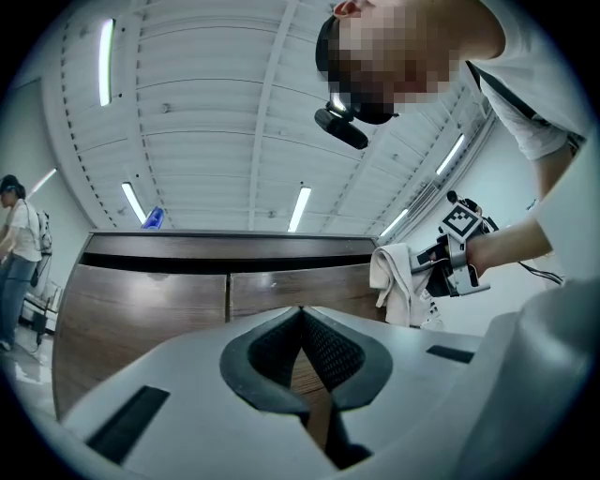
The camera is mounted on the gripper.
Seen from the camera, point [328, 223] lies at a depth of 3.76 metres.
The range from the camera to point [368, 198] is 3.40 metres.
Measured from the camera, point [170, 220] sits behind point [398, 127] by 0.56 metres.
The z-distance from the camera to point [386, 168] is 2.73 metres.
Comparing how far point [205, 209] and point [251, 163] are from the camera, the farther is point [205, 209].
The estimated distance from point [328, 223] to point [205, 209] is 2.99 metres.
